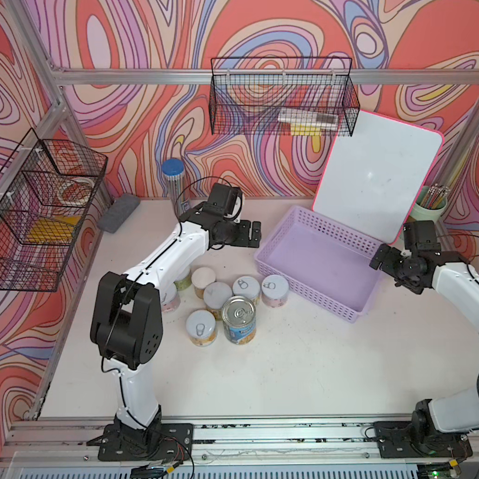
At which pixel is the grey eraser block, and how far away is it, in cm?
(116, 215), 115.0 cm
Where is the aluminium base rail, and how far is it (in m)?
(225, 458), 0.734 m
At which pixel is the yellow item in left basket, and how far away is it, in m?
(52, 229), 0.726 m
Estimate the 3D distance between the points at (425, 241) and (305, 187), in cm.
58.8
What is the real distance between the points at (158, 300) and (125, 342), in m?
0.08
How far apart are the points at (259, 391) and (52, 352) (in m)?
0.58
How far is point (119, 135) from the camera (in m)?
1.07
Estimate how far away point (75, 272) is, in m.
1.06
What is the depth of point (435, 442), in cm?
69.0
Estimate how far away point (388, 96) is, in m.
0.98
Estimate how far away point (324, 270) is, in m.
1.05
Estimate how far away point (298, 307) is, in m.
0.96
